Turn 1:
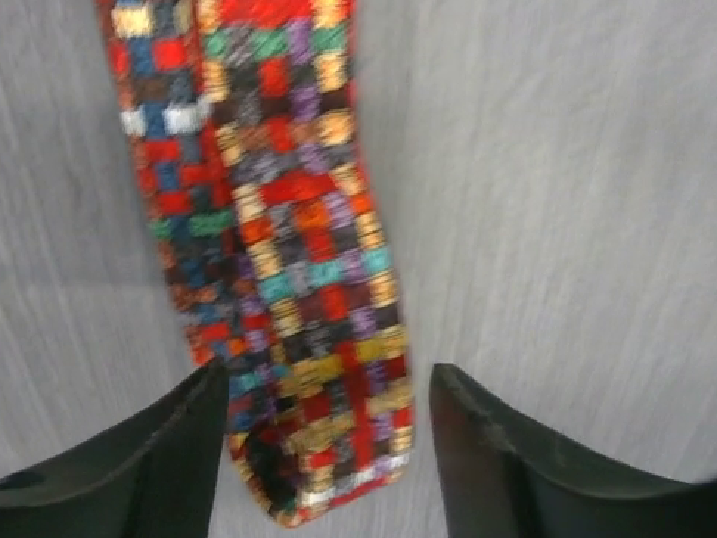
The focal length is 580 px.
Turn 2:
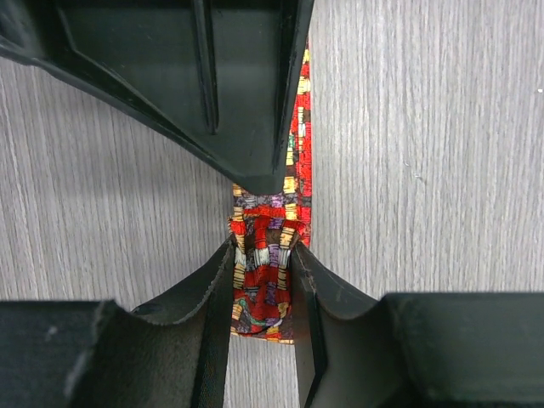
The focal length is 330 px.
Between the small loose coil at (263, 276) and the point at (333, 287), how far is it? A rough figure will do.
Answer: 59 mm.
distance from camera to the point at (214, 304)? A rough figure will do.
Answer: 79 mm.
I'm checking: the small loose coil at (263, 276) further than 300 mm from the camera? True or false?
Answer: False.
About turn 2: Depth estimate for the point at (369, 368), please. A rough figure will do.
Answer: 46 mm.
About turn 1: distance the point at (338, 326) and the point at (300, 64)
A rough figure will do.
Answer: 63 mm.
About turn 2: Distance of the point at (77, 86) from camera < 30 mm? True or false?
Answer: False.
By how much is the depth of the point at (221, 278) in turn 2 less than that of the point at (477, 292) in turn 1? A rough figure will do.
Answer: 79 mm.
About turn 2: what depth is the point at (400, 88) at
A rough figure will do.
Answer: 168 mm.
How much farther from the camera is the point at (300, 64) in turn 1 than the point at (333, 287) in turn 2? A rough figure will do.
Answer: 38 mm.
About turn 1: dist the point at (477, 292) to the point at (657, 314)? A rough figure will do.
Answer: 63 mm.
